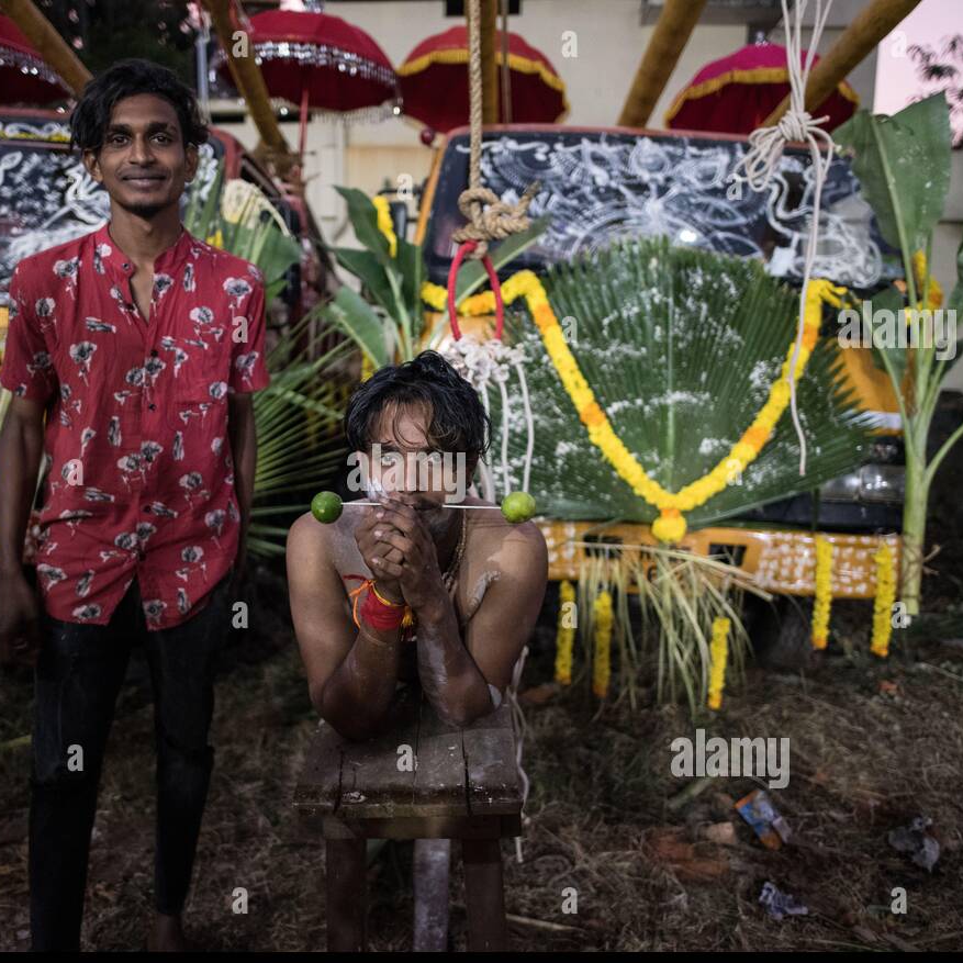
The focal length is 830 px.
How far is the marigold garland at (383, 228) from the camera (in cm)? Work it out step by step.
Endpoints: (379, 195), (393, 255)
True size ≈ 22.9 cm
Size in pixels = √((393 − 379)² + (255 − 195)²) = 62 px
Depth = focal length × true size ÷ size in pixels = 830 × 22.9 ÷ 62 = 306.6 cm
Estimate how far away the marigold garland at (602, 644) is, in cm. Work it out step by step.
Endpoints: (603, 590), (601, 700)
True size ≈ 39.6 cm
Size in pixels = √((603 − 601)² + (700 − 590)²) = 110 px
Depth = focal length × true size ÷ size in pixels = 830 × 39.6 ÷ 110 = 298.8 cm
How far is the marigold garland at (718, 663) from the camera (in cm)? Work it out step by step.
Endpoints: (722, 616), (714, 710)
True size ≈ 32.6 cm
Size in pixels = √((722 − 714)² + (710 − 616)²) = 94 px
Depth = focal length × true size ÷ size in pixels = 830 × 32.6 ÷ 94 = 287.9 cm
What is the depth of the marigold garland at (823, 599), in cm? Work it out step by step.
Endpoints: (825, 536), (820, 650)
True size ≈ 40.5 cm
Size in pixels = √((825 − 820)² + (650 − 536)²) = 114 px
Depth = focal length × true size ÷ size in pixels = 830 × 40.5 ÷ 114 = 294.9 cm
